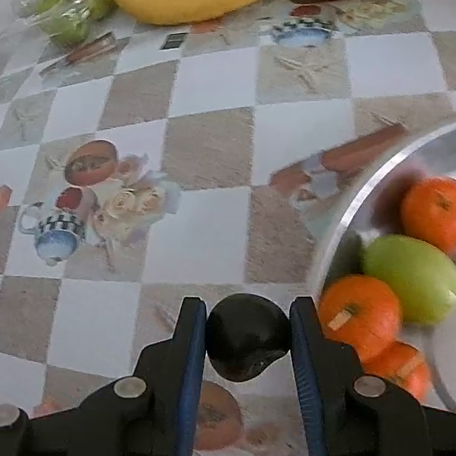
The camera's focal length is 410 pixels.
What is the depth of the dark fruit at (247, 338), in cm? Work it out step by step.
Real size ≈ 2.5 cm
Edge pixels: (218, 301), (269, 365)
Size in the image = sqrt((269 - 218)^2 + (365 - 301)^2) = 82 px
Distance = focal length * real size / size in the image = 410 * 2.5 / 82 = 12.5 cm
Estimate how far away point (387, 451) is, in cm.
6.1
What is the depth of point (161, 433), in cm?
7.1
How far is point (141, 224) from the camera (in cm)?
27.0
